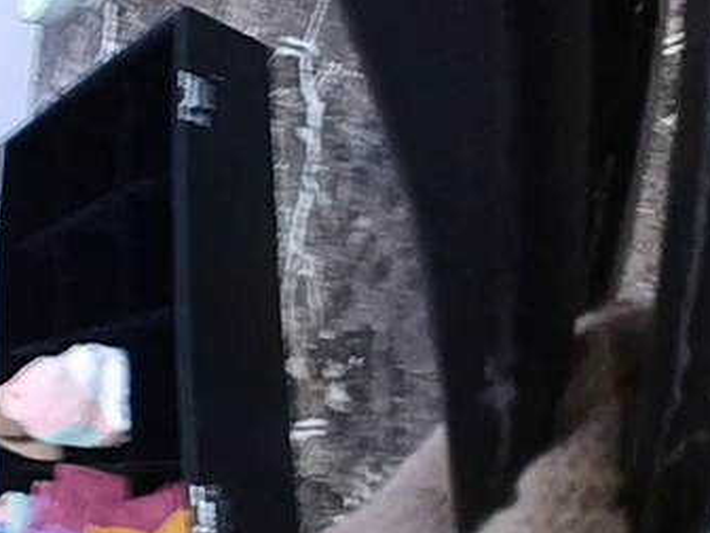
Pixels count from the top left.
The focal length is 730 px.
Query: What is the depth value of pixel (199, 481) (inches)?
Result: 13.2 in.
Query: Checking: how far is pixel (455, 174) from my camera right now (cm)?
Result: 4.6 cm.
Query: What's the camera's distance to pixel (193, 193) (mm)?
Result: 376 mm.
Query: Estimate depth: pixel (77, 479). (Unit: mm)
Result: 392 mm.
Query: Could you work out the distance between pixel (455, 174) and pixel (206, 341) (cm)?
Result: 32.9 cm.
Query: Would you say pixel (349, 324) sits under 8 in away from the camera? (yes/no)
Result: No.
